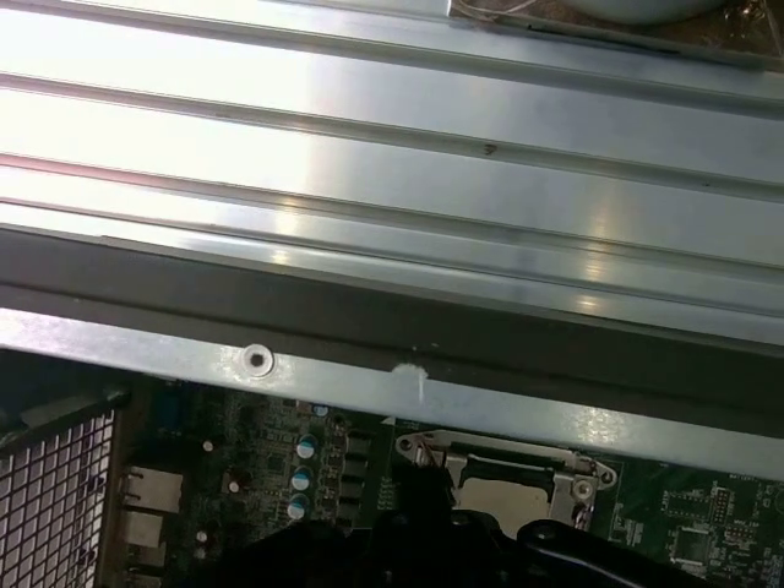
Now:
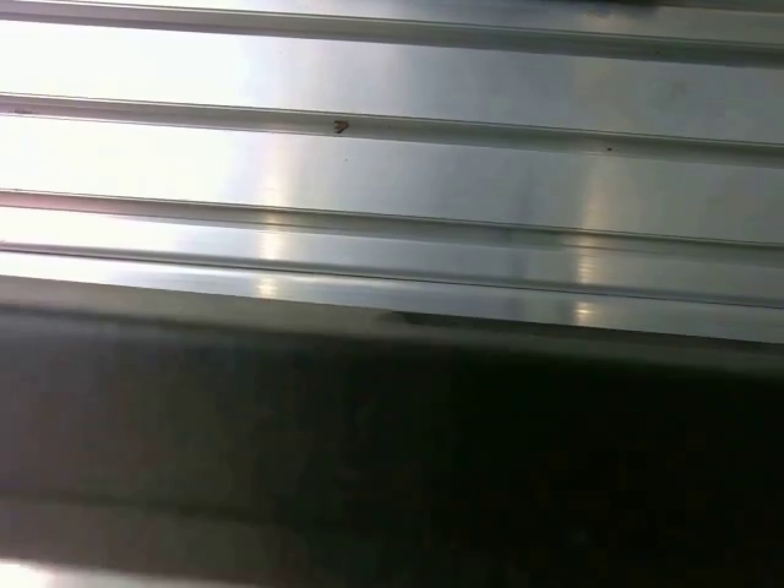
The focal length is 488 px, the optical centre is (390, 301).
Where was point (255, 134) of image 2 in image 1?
[423, 152]
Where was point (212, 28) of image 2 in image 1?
[394, 60]
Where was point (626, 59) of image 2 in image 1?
[733, 114]
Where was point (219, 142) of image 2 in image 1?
[393, 157]
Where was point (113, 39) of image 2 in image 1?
[310, 63]
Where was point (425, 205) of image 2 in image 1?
[558, 222]
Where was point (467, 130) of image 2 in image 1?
[597, 163]
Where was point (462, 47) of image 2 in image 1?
[600, 93]
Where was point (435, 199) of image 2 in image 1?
[566, 217]
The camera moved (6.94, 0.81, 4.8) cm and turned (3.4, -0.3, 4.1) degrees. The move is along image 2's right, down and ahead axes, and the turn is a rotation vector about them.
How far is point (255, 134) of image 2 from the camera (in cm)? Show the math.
Match in image 1: (423, 152)
Lens distortion: small
With the camera's turn undone = (423, 152) rotated by (-3.4, 0.3, -4.1) degrees = (415, 181)
Disparity in x = 415 - 255 = 160 px
Pixels from centre = 415 - 390 = 25 px
Depth = (focal length * move right - pixels from centre * move ahead) / disparity = (488 * 6.94 - 25 * 4.8) / 160 = (3386.72 - 120) / 160 = 3266.72 / 160 = 20.4 cm
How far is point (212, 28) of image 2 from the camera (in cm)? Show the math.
Match in image 1: (394, 60)
Lens distortion: small
With the camera's turn undone = (394, 60) rotated by (-3.4, 0.3, -4.1) degrees = (381, 95)
Disparity in x = 381 - 212 = 169 px
Pixels from centre = 381 - 390 = -9 px
Depth = (focal length * move right - pixels from centre * move ahead) / disparity = (488 * 6.94 - (-9) * 4.8) / 169 = (3386.72 - (-43.2)) / 169 = 3429.92 / 169 = 20.3 cm
